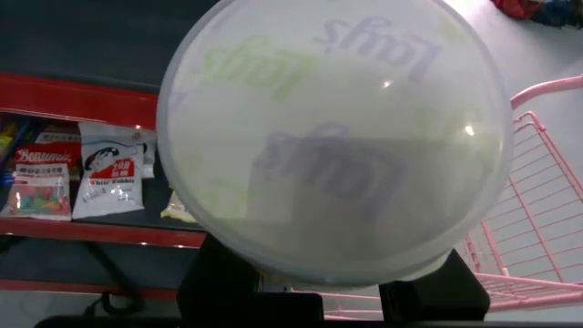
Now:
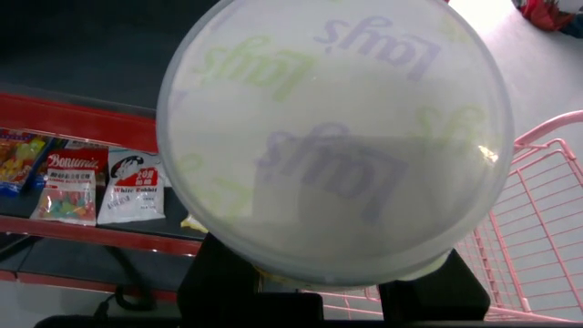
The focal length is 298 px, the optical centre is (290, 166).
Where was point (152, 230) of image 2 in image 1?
[131, 222]
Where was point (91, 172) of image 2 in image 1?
[63, 166]
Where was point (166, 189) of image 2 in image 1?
[144, 179]
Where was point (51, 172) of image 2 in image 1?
[20, 168]
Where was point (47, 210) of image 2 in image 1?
[18, 206]
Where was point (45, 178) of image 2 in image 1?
[13, 174]
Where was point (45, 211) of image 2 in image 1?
[15, 208]
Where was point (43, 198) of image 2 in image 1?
[12, 194]
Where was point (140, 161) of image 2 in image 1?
[116, 153]
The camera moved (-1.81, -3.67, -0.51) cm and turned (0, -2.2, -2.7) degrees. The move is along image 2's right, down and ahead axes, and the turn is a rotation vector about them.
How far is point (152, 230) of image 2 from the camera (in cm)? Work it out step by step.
Match in image 1: (131, 222)
Lens distortion: small
Without the rotation = (131, 222) rotated by (0, 2.2, 2.7) degrees = (143, 214)
Parallax in y = 214 - 230 = -16 px
Pixels from centre = 214 - 166 = 48 px
Depth = (focal length * move down - pixels from centre * move ahead) / parallax = (298 * (-3.67) - 48 * (-0.51)) / (-16) = (-1093.66 - (-24.48)) / (-16) = -1069.18 / (-16) = 66.8 cm
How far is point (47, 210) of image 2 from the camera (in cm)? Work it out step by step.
Match in image 1: (18, 206)
Lens distortion: small
Without the rotation = (18, 206) rotated by (0, 2.2, 2.7) degrees = (37, 193)
Parallax in y = 193 - 210 = -17 px
Pixels from centre = 193 - 166 = 27 px
Depth = (focal length * move down - pixels from centre * move ahead) / parallax = (298 * (-3.67) - 27 * (-0.51)) / (-17) = (-1093.66 - (-13.77)) / (-17) = -1079.89 / (-17) = 63.5 cm
